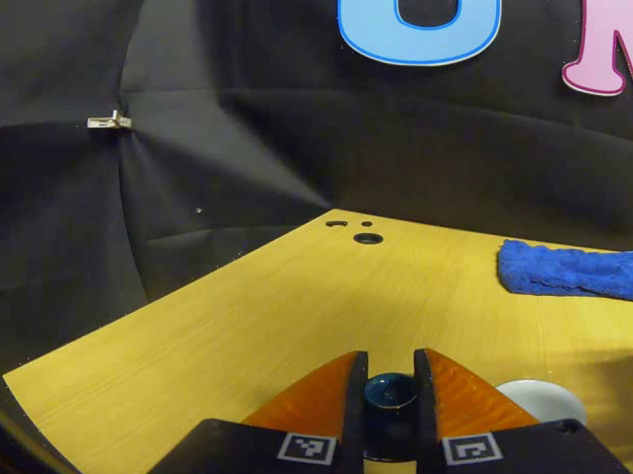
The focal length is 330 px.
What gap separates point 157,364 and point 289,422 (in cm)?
26.0

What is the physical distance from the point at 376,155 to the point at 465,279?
330 millimetres

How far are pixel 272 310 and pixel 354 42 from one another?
530mm

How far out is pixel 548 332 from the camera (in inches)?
12.05

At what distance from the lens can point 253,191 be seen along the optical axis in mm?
784

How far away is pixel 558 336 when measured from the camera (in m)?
0.292

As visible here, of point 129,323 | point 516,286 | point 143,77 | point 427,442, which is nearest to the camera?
point 427,442

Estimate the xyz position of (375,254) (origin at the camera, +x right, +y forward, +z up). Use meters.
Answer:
(0.103, 0.571, -0.036)

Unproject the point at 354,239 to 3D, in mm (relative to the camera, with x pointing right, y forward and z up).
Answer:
(74, 648, -6)

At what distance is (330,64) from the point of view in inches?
22.11

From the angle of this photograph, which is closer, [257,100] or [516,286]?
[516,286]

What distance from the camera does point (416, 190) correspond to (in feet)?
2.103

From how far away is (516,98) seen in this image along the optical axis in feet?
1.413

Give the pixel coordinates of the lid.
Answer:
[391, 394]

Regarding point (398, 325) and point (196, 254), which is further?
point (196, 254)

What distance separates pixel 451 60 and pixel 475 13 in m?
0.112

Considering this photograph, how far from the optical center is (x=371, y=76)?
1.771 ft

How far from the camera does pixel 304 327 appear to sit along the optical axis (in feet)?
1.200
